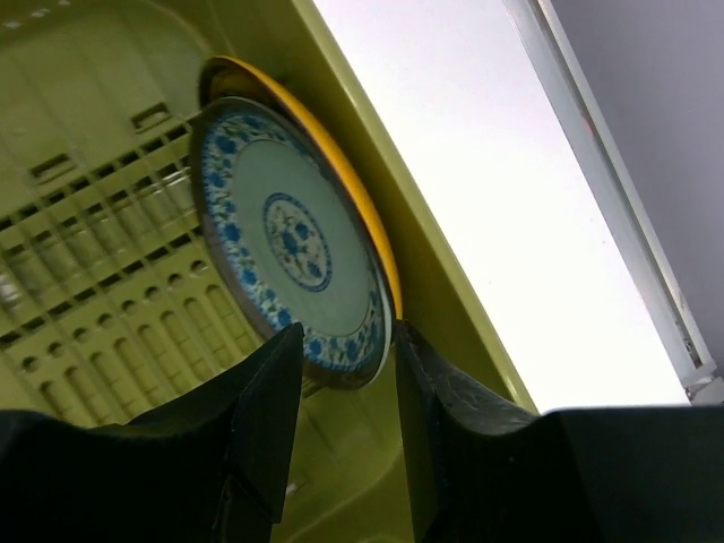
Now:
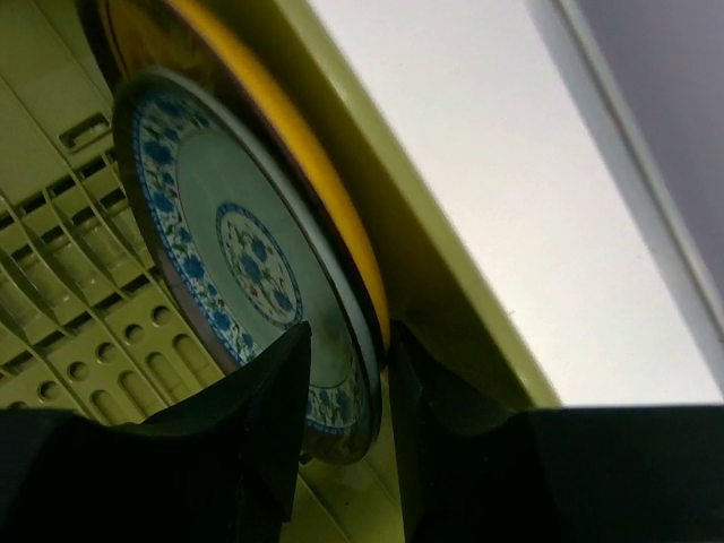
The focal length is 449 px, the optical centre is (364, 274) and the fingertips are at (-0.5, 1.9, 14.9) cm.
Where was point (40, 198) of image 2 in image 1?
[110, 167]
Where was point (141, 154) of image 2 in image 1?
[210, 143]
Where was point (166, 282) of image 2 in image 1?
[206, 241]
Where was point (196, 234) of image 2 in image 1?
[240, 207]
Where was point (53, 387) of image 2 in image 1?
[109, 319]
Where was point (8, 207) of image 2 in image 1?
[86, 172]
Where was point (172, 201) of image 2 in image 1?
[225, 180]
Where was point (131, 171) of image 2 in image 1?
[198, 155]
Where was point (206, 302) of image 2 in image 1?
[238, 261]
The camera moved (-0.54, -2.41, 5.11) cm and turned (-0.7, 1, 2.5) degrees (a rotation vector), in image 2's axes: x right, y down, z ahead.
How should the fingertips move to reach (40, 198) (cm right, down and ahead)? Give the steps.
Same point in image 1: (110, 167)
Lens distortion: small
Corrected for the turn = (110, 167) rotated by (0.7, -1, -2.5) degrees = (94, 172)
Shift in x = 94 − 40 = 54 px
Pixels from centre = 94 − 364 = -270 px
Depth = (focal length × move right − pixels from centre × move ahead) ÷ shift = (449 × (-0.54) − (-270) × 5.11) ÷ 54 = (-242.46 − (-1379.7)) ÷ 54 = 1137.24 ÷ 54 = 21.1 cm
Right of the camera ≈ -15.5 cm
Down from the camera ≈ -3.6 cm
Offset = (right, down, depth) − fingertips = (-15.5, -3.6, 21.1) − (-0.5, 1.9, 14.9) = (-15.0, -5.5, 6.2) cm
Would closing now pinch that exact spot? no
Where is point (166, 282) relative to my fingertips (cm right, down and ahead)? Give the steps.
Same point in image 1: (206, 241)
Lens distortion: small
Corrected for the turn = (206, 241) rotated by (0.7, -1, -2.5) degrees = (196, 242)
Shift in y = 242 − 282 = -40 px
Pixels from centre = 242 − 274 = -32 px
Depth = (focal length × move down − pixels from centre × move ahead) ÷ shift = (449 × (-2.41) − (-32) × 5.11) ÷ (-40) = (-1082.09 − (-163.52)) ÷ (-40) = -918.57 ÷ (-40) = 23.0 cm
Right of the camera = (x − centre x) × depth ÷ focal length = (166 − 364) × 23.0 ÷ 449 = -10.1 cm
Down from the camera = (y − centre y) × depth ÷ focal length = (282 − 274) × 23.0 ÷ 449 = 0.4 cm
Offset = (right, down, depth) − fingertips = (-10.1, 0.4, 23.0) − (-0.5, 1.9, 14.9) = (-9.6, -1.5, 8.1) cm
Would closing now pinch that exact spot? no
